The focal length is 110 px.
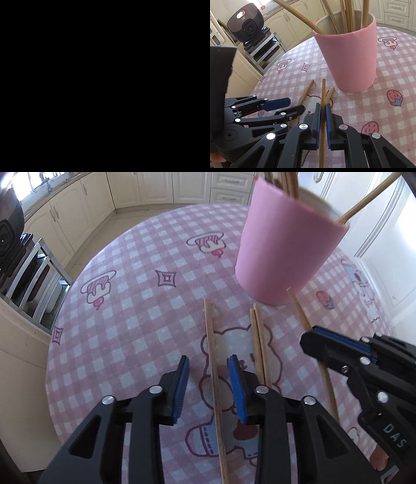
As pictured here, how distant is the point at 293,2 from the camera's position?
1294mm

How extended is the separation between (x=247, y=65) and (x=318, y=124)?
0.388 meters

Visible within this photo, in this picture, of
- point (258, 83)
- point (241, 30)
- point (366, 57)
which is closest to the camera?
point (366, 57)

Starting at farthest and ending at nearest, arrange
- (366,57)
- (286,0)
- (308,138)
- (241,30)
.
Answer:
(286,0)
(241,30)
(366,57)
(308,138)

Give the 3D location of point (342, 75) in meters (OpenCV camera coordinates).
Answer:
(0.040, -0.012, 0.141)

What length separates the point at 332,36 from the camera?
0.298 ft

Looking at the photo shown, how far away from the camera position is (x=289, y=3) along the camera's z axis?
1.267 m

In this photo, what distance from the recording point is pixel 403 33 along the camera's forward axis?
18.3cm

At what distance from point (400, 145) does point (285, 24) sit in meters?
1.726

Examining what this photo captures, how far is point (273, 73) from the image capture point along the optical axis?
0.974ft

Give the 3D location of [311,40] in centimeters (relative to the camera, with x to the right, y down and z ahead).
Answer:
(-0.6, -14.0, 32.1)

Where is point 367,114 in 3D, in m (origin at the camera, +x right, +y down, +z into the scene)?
(0.079, 0.046, 0.136)

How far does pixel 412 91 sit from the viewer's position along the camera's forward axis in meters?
0.115

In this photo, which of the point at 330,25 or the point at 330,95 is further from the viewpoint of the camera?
the point at 330,95

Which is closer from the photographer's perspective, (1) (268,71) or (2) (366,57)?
(2) (366,57)

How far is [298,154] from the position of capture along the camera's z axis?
0.177 feet

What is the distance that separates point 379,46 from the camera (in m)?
0.197

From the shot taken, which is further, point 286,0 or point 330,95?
point 286,0

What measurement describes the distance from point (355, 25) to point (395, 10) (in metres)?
1.641

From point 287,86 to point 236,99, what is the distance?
0.407ft

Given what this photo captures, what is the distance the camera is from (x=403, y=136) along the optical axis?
3.58 inches

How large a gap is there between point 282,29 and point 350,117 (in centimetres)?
161.2
